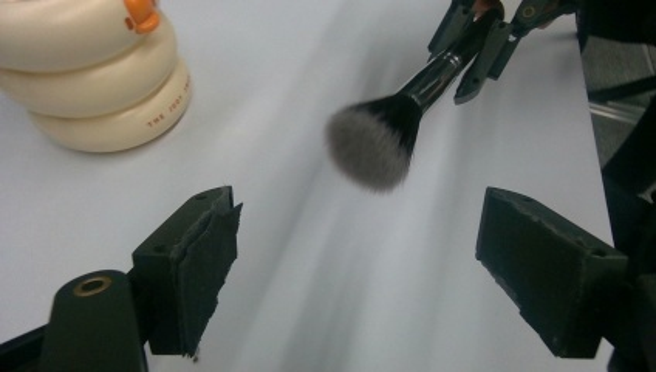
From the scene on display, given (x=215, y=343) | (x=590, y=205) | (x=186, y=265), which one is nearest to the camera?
(x=186, y=265)

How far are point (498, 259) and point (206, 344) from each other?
149 mm

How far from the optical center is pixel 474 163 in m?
0.244

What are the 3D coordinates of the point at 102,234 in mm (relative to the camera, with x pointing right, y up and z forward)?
(-134, -29, 198)

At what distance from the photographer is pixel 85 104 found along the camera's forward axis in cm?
18.8

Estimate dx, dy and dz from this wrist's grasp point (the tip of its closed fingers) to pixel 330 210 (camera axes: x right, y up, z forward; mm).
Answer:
(-8, -8, 103)

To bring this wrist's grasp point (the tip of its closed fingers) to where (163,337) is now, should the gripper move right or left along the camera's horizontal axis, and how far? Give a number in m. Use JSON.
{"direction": "left", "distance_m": 0.043}

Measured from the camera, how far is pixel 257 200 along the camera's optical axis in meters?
0.217

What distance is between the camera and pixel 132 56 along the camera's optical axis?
186mm

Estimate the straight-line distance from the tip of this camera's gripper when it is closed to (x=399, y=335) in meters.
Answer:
0.102

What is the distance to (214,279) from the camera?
83 mm

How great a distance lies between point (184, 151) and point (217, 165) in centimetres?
2.6

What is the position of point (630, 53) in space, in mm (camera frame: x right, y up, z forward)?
(1210, 531, 1338)

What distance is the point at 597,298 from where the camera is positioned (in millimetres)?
66

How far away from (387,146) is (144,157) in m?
0.192

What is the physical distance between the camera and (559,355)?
71 millimetres

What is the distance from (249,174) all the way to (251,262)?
0.203 feet

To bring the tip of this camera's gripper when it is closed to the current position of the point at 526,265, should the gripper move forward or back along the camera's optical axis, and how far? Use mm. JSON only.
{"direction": "back", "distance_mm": 34}

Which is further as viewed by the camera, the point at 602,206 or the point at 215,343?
the point at 602,206

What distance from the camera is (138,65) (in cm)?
19.1

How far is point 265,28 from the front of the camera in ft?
1.023

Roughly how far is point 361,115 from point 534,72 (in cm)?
28.3

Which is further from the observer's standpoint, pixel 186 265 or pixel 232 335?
pixel 232 335

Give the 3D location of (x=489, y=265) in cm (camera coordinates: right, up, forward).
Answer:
(4.5, -2.2, 9.3)

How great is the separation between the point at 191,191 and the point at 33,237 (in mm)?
90

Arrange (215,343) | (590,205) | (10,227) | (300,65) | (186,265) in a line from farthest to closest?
(300,65) > (590,205) > (10,227) > (215,343) > (186,265)

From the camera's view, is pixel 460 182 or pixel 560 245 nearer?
pixel 560 245
